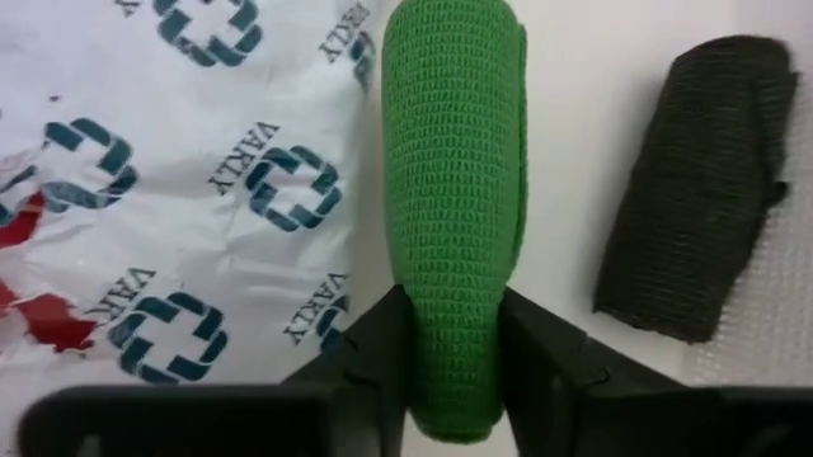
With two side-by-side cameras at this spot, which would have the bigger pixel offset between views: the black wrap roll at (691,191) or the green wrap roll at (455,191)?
The green wrap roll.
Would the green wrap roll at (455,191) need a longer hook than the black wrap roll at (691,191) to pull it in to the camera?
No.
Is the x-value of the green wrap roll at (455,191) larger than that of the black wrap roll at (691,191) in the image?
No.
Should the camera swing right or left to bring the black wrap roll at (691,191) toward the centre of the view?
Right.
